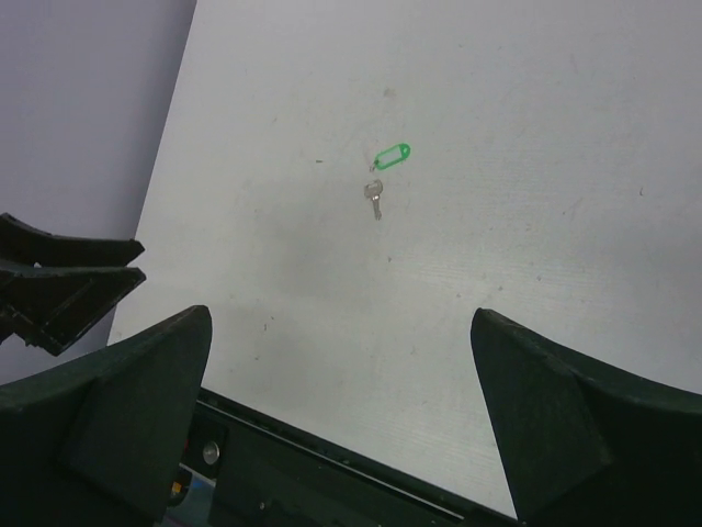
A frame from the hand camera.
Tell me the sideways distance I'd have to cover to line up with the green tag seen at (396, 154).
6.2 cm to the right
how far do the fingers have to go forward to get to the green tag seen at (396, 154)
roughly 36.5 cm
How far should the end effector advance along its axis to be level with the small silver key seen at (371, 191)?
roughly 33.6 cm
